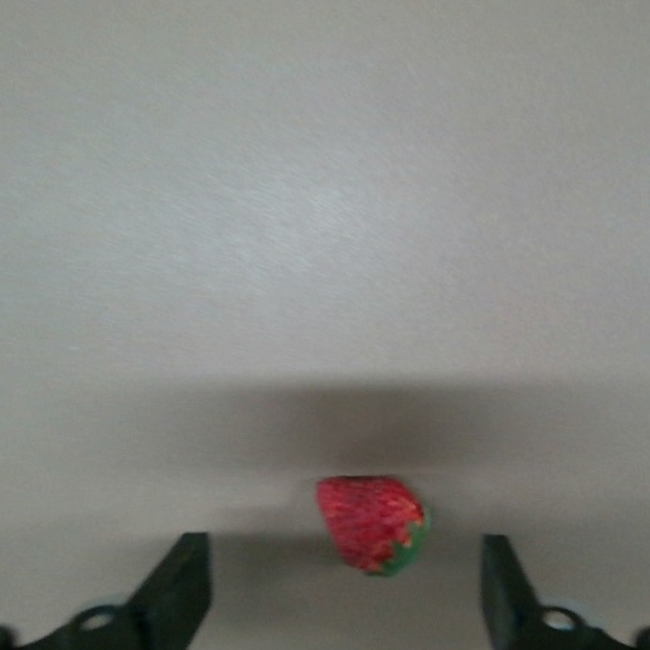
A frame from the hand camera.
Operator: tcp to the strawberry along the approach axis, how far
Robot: around 1.2 centimetres
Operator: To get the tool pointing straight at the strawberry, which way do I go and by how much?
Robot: right 1.0 centimetres; up 0.5 centimetres
